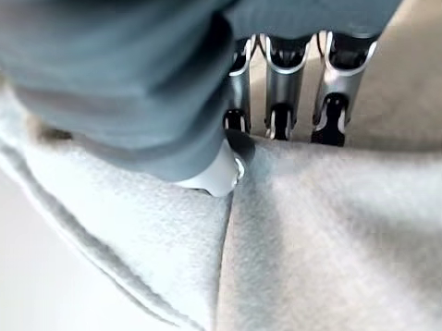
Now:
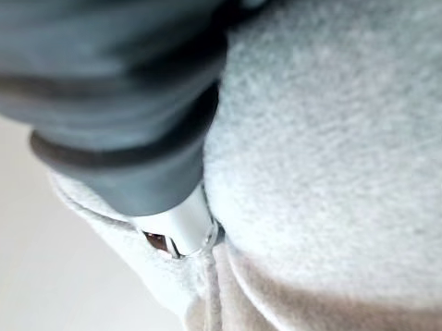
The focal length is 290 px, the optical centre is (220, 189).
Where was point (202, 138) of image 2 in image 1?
on the gripper
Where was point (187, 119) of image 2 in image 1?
on the gripper
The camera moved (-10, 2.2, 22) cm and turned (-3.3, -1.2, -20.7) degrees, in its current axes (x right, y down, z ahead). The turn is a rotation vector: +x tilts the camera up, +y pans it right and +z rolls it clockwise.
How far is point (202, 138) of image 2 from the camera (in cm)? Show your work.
In image 1: it moves with the camera, so can't triangulate
Estimated depth: about 7.4 cm
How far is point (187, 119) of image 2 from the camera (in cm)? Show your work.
In image 1: it moves with the camera, so can't triangulate
Estimated depth: about 6.8 cm
